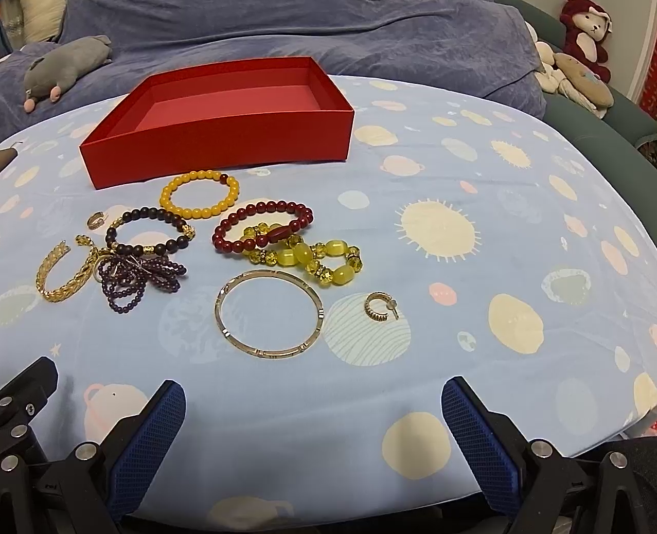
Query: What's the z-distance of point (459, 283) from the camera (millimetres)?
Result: 201 mm.
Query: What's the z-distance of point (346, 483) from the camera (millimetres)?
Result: 118 mm.
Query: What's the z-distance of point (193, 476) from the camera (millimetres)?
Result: 112 mm.
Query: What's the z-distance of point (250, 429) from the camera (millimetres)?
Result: 131 mm.
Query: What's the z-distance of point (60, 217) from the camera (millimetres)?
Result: 217 mm.
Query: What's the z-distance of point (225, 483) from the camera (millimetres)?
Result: 112 mm.
